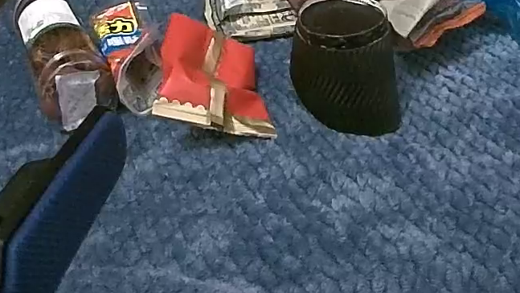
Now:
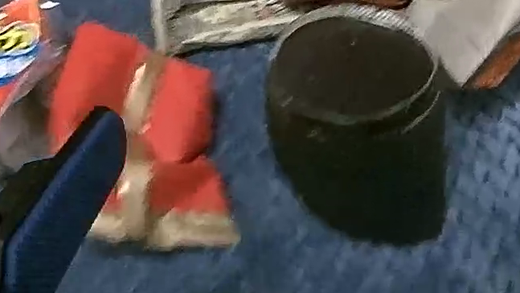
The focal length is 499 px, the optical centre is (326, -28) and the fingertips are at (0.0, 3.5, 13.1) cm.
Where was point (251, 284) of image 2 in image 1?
[285, 156]
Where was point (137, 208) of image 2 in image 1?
[219, 108]
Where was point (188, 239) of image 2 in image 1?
[247, 131]
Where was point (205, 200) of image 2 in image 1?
[255, 112]
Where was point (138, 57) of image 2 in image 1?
[209, 35]
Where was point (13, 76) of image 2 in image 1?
[128, 44]
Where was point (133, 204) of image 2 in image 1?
[216, 104]
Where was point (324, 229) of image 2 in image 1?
[327, 128]
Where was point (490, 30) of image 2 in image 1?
[419, 8]
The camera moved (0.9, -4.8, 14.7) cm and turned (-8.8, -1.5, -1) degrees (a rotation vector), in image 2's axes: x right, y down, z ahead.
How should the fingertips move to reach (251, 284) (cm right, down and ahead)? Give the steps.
Match in image 1: (285, 156)
Lens distortion: too large to triangulate
Depth ≈ 15.6 cm
Right of the camera ≈ -2.7 cm
Down from the camera ≈ 11.5 cm
Offset = (right, down, depth) - fingertips = (-2.7, 11.5, 15.6) - (0.0, 3.5, 13.1) = (-2.7, 8.0, 2.5) cm
Between the fingers? no
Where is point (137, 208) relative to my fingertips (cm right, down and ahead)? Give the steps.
Match in image 1: (219, 108)
Lens distortion: too large to triangulate
Depth ≈ 15.4 cm
Right of the camera ≈ -6.7 cm
Down from the camera ≈ 8.4 cm
Offset = (right, down, depth) - fingertips = (-6.7, 8.4, 15.4) - (0.0, 3.5, 13.1) = (-6.7, 4.9, 2.3) cm
Between the fingers? no
